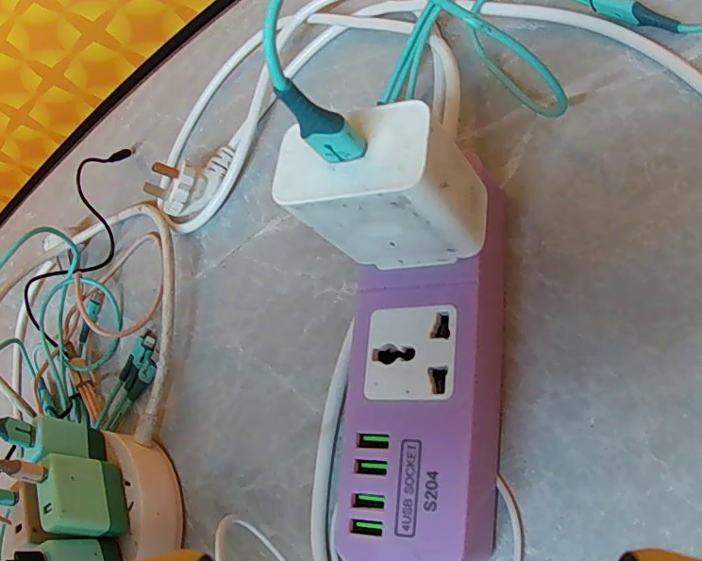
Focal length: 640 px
- Need to know the nearer one: the purple rectangular socket strip at (432, 453) or point (199, 530).
- Pretty sure it's the purple rectangular socket strip at (432, 453).
- Find the distance between point (6, 373) and the camera. Measure in centimeters.
- About 54.7 centimeters from the camera.
- From the camera, how far is point (67, 89) (centimeters)?
- About 57.6 centimeters from the camera.
- I'd like the distance from the camera to point (555, 387). Measure in centimeters.
- 22.0 centimeters, roughly.
- I need to know which is nearer the camera, point (278, 230) or point (615, 356).
- The closer one is point (615, 356).
